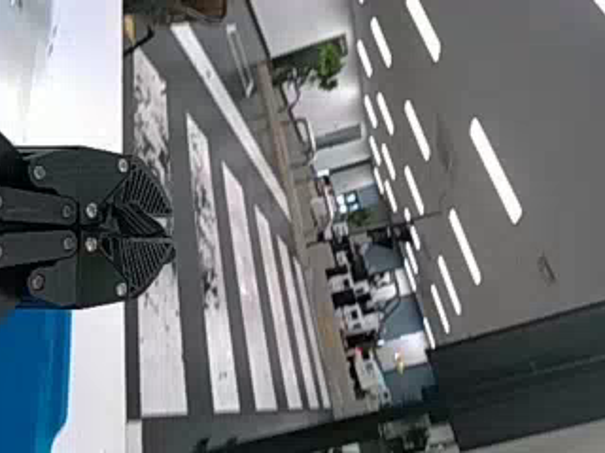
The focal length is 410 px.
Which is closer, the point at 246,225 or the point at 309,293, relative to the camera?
the point at 246,225

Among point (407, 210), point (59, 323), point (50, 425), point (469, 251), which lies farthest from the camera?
point (407, 210)

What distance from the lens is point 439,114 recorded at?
580.6 cm

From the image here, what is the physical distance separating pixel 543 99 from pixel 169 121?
284.5 centimetres

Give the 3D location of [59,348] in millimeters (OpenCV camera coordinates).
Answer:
(-167, 84, 280)

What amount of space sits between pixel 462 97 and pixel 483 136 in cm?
61.5

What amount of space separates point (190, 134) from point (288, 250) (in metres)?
3.237

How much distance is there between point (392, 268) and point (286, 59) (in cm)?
552.3

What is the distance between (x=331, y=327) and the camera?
748.8 centimetres

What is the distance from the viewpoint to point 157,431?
5.771 ft

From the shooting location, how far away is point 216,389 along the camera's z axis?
2.441 meters

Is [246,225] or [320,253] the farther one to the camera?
[320,253]

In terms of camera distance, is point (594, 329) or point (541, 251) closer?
point (594, 329)

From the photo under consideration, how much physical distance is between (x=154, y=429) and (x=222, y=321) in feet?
3.607

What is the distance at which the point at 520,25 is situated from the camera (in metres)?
3.204

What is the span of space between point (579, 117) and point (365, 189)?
611.0 cm

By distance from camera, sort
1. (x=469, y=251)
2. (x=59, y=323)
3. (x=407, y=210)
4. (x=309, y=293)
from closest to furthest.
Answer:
(x=59, y=323) → (x=469, y=251) → (x=309, y=293) → (x=407, y=210)

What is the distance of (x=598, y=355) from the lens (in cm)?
124.8

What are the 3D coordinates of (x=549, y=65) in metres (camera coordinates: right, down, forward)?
(1.805, -1.185, 2.980)

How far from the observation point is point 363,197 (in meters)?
8.893

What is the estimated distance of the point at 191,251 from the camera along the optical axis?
2644 mm

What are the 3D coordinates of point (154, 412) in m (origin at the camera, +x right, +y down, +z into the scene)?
(-0.645, 0.811, 1.778)

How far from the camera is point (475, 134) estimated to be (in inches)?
184.06
